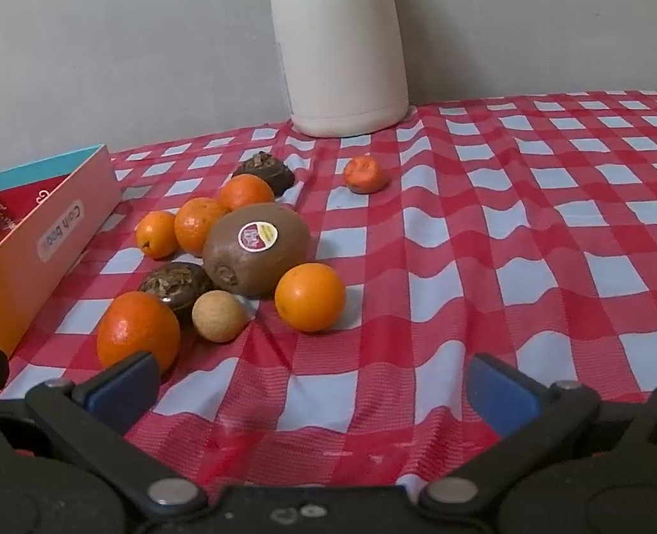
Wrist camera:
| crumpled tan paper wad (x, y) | crumpled tan paper wad not visible |
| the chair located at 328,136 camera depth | not found |
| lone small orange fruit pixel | 364,175 |
